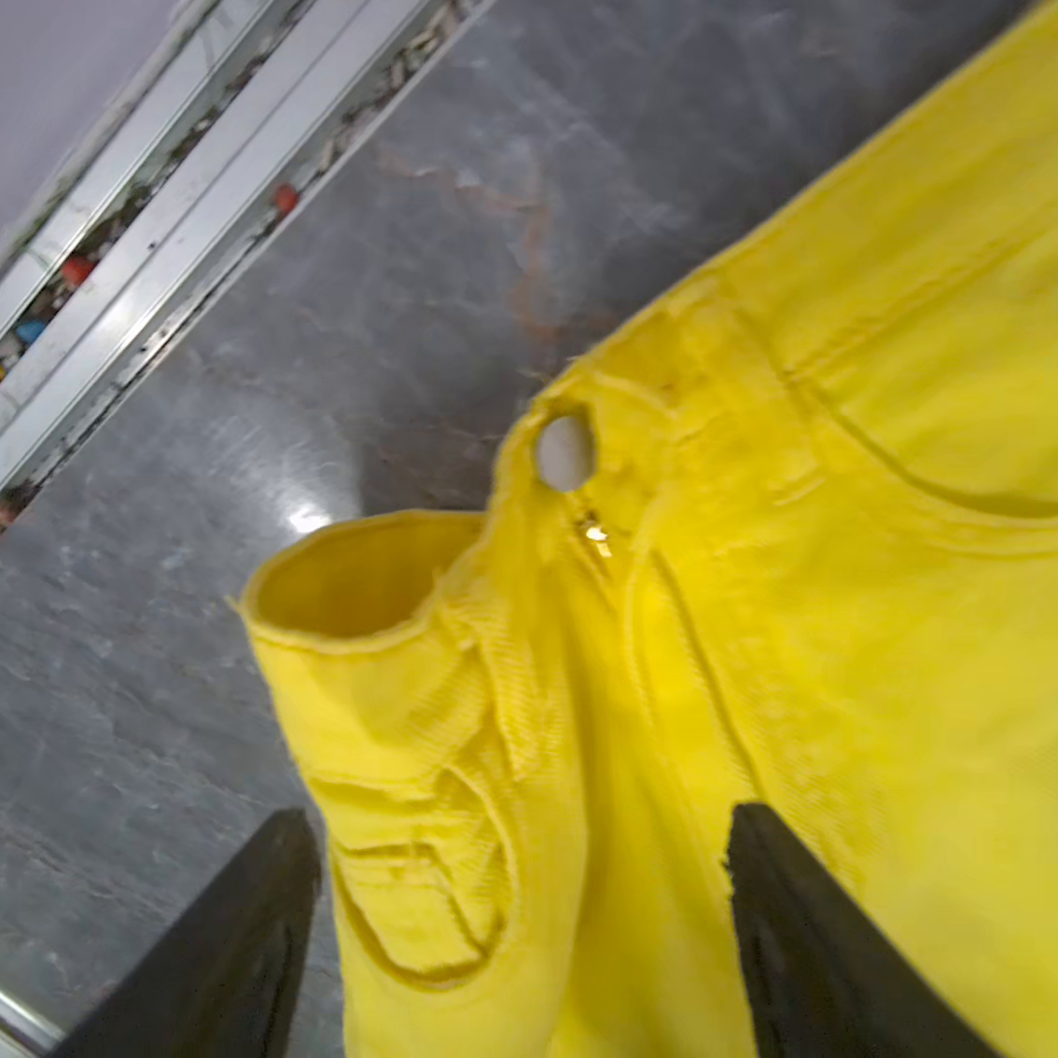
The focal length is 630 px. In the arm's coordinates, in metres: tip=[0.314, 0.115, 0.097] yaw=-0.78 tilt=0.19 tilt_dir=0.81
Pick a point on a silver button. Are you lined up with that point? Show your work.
Silver button: at (564, 441)
Where the gripper would land: (504, 735)
Offset right in the image ~ 0.014 m
Offset up in the image ~ 0.044 m
Image right, in the arm's axes = (cos(yaw), sin(yaw)) = (cos(-0.78), sin(-0.78)) = (0.711, -0.703)
Image up, in the arm's axes = (-sin(yaw), cos(yaw)) = (0.703, 0.711)
Move = offset right * image right + offset up * image up = 0.014 * (0.711, -0.703) + 0.044 * (0.703, 0.711) = (0.041, 0.021) m
Goal = tip + move = (0.314, 0.115) + (0.041, 0.021) = (0.355, 0.136) m
Distance to move = sqrt(0.041**2 + 0.021**2) = 0.046 m
Lined up (within 0.02 m)? 0.046 >= 0.02, so no
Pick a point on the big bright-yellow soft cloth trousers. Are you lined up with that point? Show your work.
Big bright-yellow soft cloth trousers: at (956, 581)
Where the gripper would land: (504, 735)
Offset right in the image ~ 0.110 m
Offset up in the image ~ 0.011 m
Image right, in the arm's axes = (cos(yaw), sin(yaw)) = (cos(-0.78), sin(-0.78)) = (0.711, -0.703)
Image up, in the arm's axes = (-sin(yaw), cos(yaw)) = (0.703, 0.711)
Move = offset right * image right + offset up * image up = 0.110 * (0.711, -0.703) + 0.011 * (0.703, 0.711) = (0.086, -0.070) m
Goal = tip + move = (0.314, 0.115) + (0.086, -0.070) = (0.400, 0.045) m
Distance to move = sqrt(0.086**2 + (-0.070)**2) = 0.111 m
Lined up (within 0.02 m)? 0.111 >= 0.02, so no
